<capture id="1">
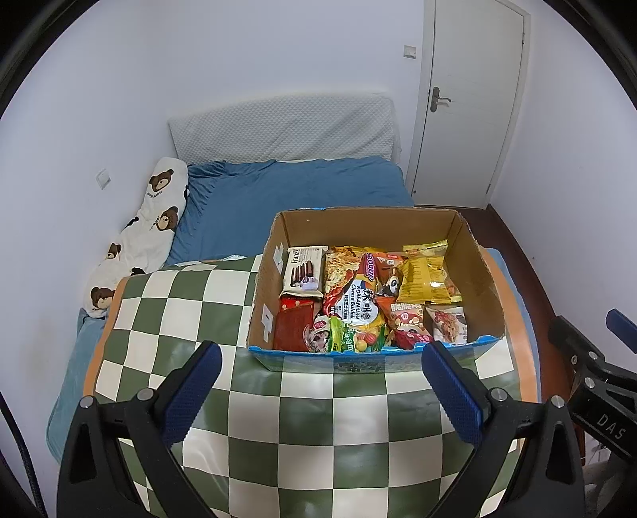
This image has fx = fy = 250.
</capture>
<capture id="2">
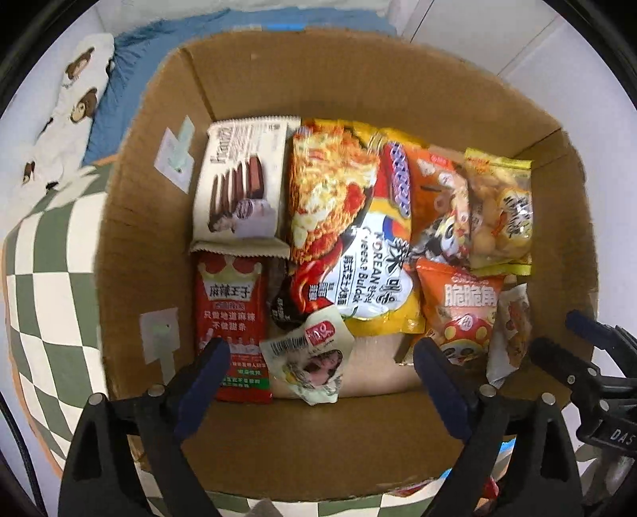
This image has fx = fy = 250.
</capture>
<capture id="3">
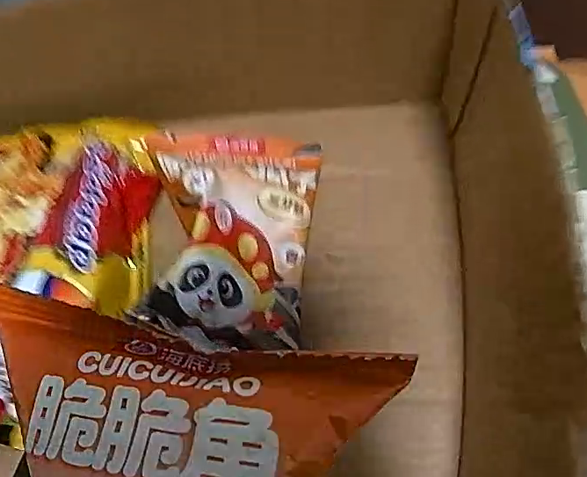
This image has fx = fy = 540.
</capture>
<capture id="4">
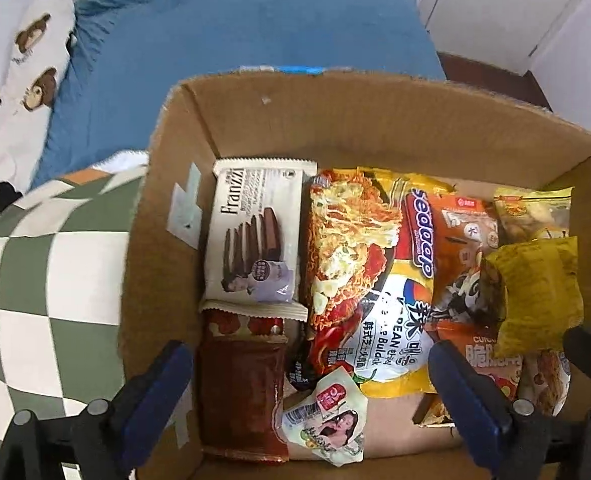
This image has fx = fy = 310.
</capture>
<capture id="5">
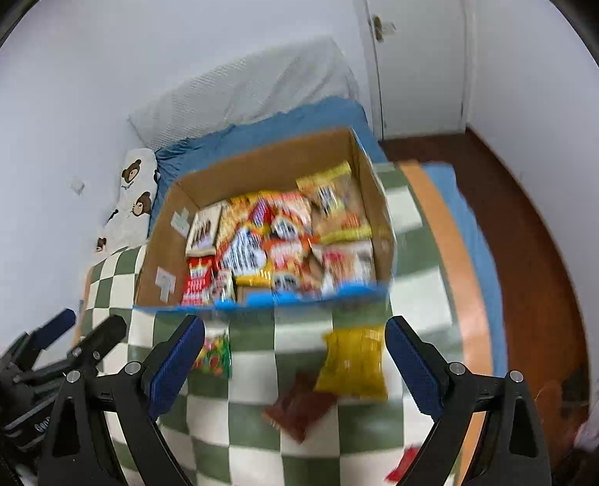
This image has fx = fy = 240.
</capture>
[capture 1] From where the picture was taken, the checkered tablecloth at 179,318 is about 37 centimeters away.
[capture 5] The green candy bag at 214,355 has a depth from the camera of 30 centimeters.
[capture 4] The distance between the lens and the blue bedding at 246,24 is 77 centimeters.
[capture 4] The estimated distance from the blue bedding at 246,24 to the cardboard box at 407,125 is 86 centimeters.
